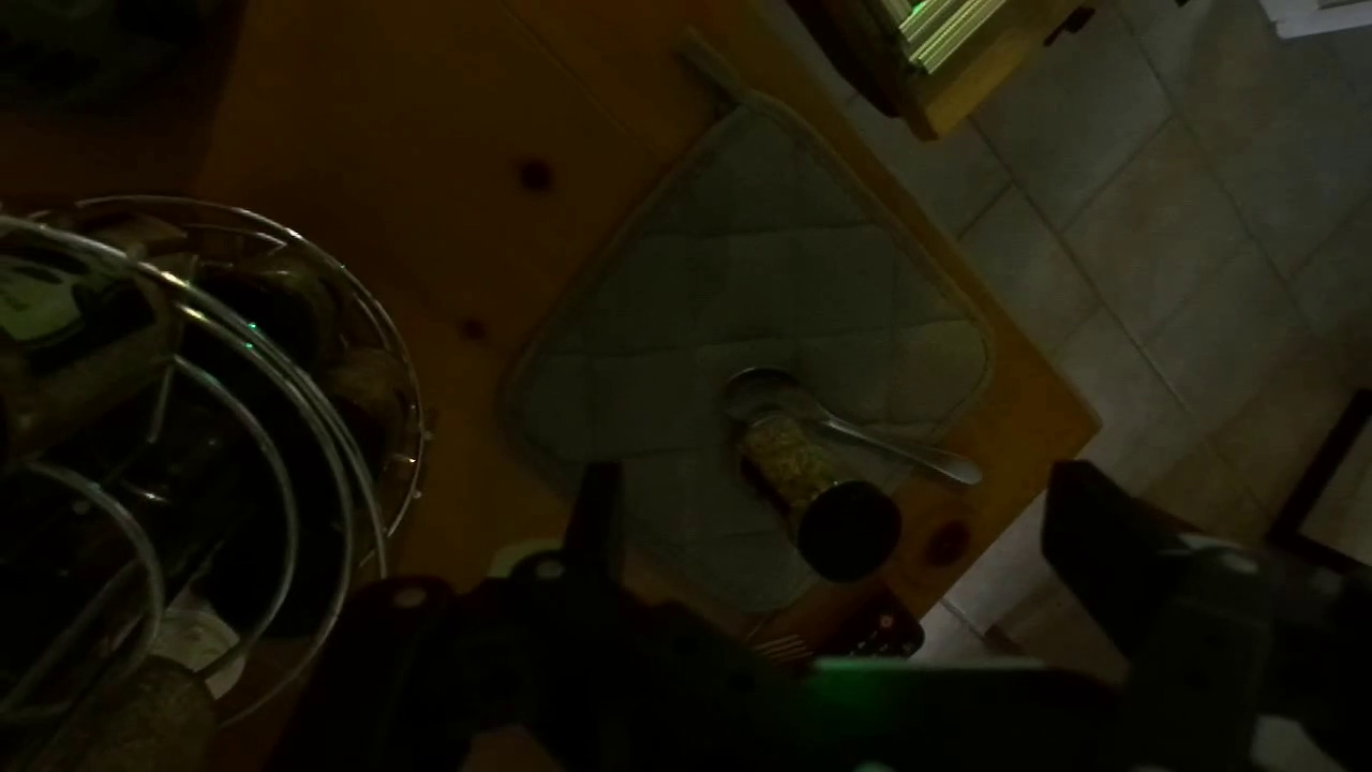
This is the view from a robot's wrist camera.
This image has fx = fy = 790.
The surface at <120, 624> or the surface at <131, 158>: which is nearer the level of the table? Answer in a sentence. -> Of the surface at <120, 624> and the surface at <131, 158>, the surface at <131, 158> is lower.
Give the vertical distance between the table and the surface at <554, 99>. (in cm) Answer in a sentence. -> Relative to the table, the height of the surface at <554, 99> is 0.0 centimeters.
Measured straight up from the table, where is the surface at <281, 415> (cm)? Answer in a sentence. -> Relative to the table, the height of the surface at <281, 415> is 13.7 centimeters.
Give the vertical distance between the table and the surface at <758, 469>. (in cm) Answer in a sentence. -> Measured up from the table, the surface at <758, 469> is at 4.0 centimeters.
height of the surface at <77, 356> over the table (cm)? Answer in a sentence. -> The surface at <77, 356> is 19.6 centimeters above the table.
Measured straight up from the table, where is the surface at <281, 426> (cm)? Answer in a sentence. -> The surface at <281, 426> is 13.7 centimeters above the table.
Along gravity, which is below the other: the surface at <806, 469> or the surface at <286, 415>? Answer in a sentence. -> Of the surface at <806, 469> and the surface at <286, 415>, the surface at <806, 469> is lower.
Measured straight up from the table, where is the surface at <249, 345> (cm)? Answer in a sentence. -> Measured up from the table, the surface at <249, 345> is at 14.6 centimeters.
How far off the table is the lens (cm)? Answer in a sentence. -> The lens's height over the table is 37.4 centimeters.
